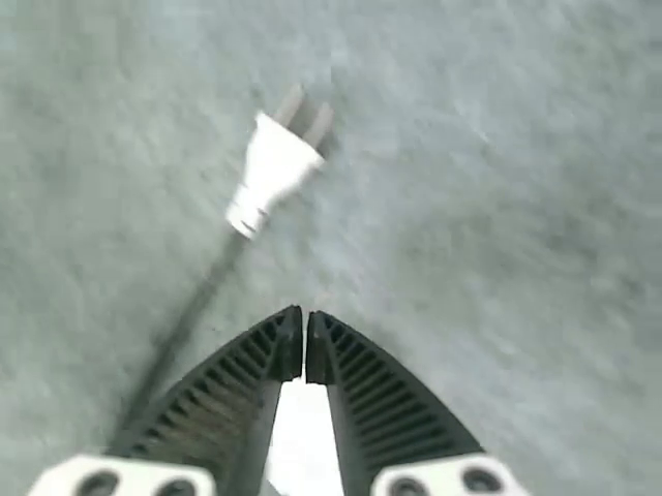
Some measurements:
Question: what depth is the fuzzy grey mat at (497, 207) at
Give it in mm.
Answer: about 165 millimetres

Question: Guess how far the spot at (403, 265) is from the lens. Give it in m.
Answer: about 0.169 metres

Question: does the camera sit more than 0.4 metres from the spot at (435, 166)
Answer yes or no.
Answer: no

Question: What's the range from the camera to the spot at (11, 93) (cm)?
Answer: about 18.7 centimetres

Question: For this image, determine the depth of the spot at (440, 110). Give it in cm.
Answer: about 16.6 centimetres

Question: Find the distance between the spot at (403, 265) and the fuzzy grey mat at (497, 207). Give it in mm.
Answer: about 38 millimetres

